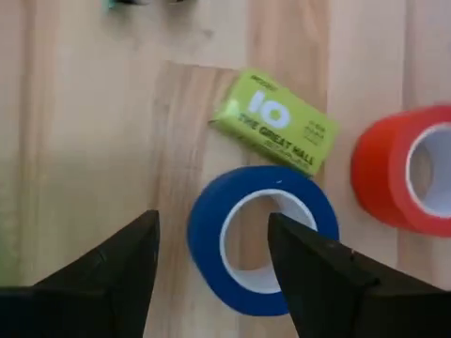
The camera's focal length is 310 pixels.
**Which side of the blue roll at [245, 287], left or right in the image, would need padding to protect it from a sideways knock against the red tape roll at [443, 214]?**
right

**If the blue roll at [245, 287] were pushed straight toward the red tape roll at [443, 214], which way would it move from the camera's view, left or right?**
right

